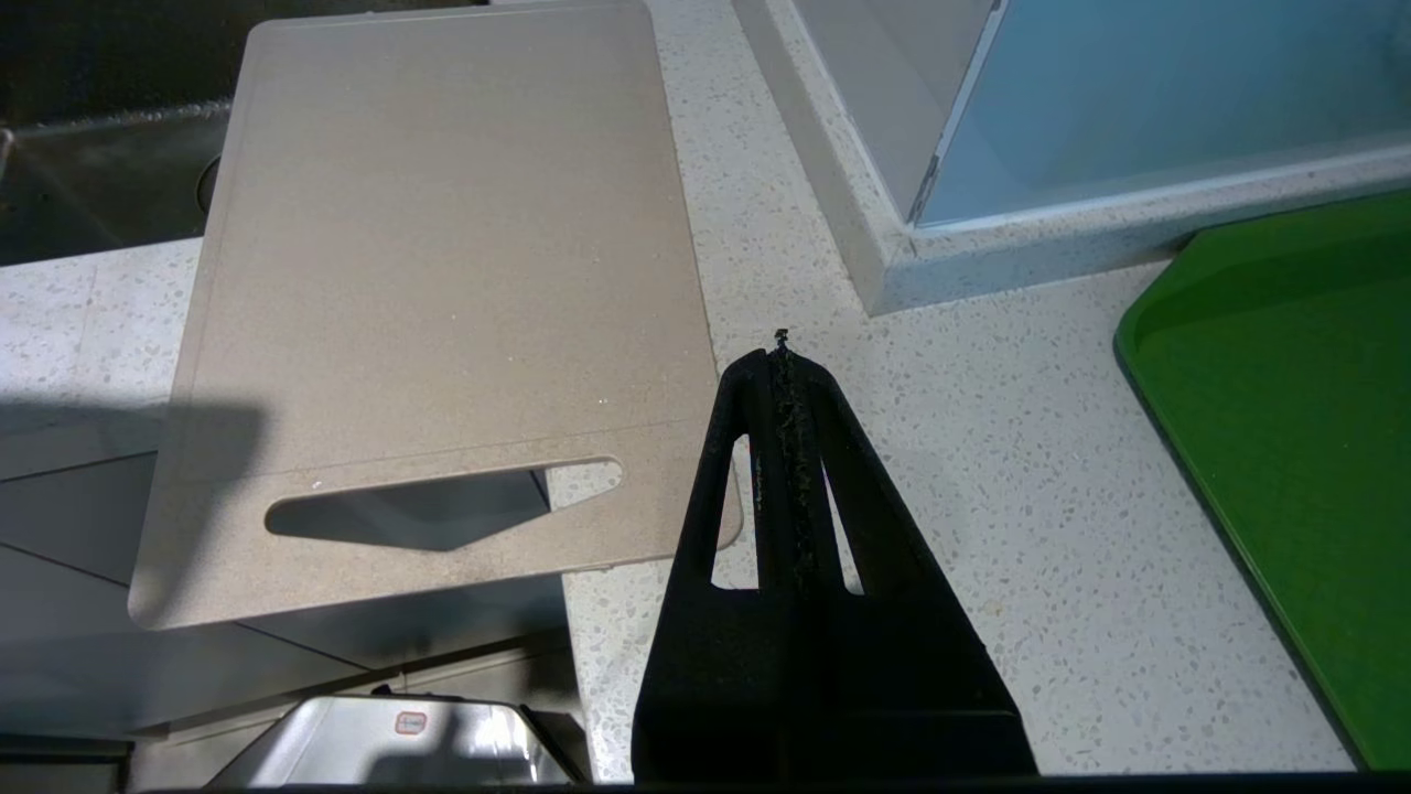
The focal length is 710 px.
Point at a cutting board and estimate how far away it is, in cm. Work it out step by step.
Pixel: (440, 275)
Endpoints: (185, 327), (701, 289)
Span in pixels = √((701 - 185)² + (327 - 289)²) = 517 px
True span ≈ 25.2 cm
Depth = focal length · true span / span in pixels = 710 · 25.2 / 517 = 34.6 cm
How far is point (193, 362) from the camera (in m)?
0.333
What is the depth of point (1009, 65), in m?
0.256
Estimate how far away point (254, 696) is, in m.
0.890
